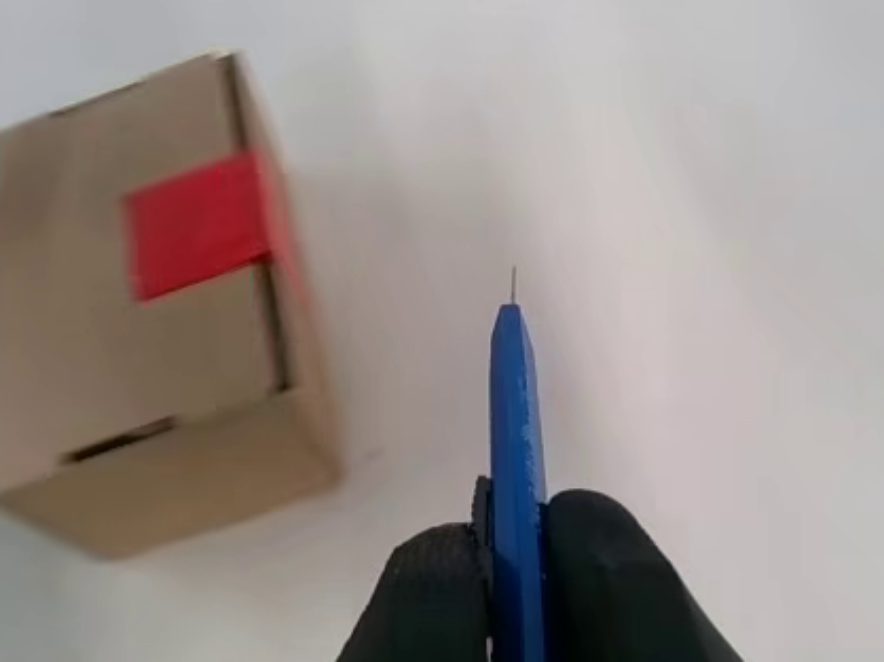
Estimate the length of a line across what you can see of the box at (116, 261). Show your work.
Actual span ~ 15.6 cm
Endpoints: (80, 105), (180, 536)
Apparent span = sqrt((180 - 80)**2 + (536 - 105)**2) = 442 px
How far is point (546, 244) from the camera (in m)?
0.305
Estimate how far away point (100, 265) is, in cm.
26.5
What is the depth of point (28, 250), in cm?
27.6
